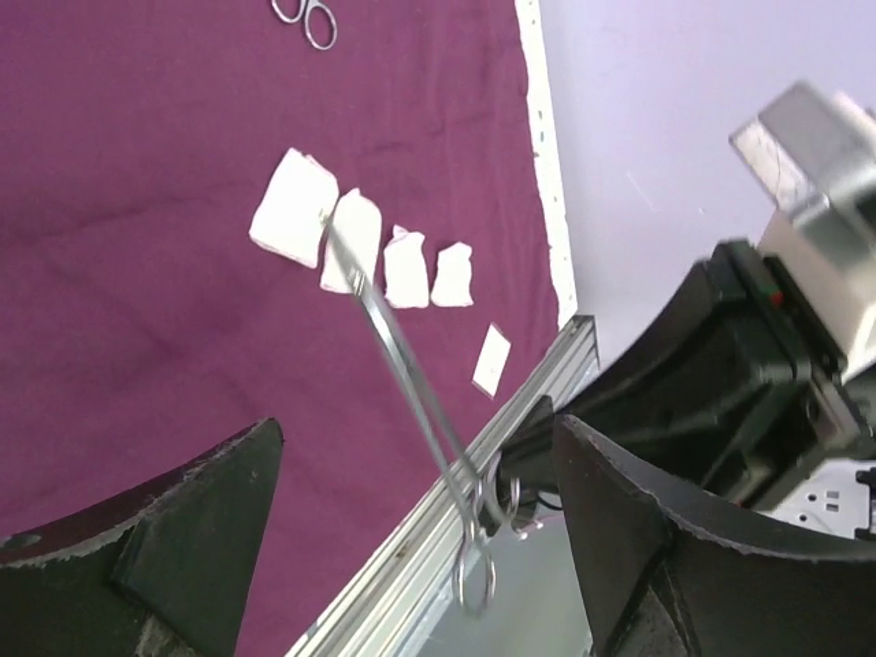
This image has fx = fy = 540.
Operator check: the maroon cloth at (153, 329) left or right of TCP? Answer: Left.
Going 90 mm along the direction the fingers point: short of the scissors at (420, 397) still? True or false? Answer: True.
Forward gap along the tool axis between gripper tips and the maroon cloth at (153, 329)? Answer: 109 mm.
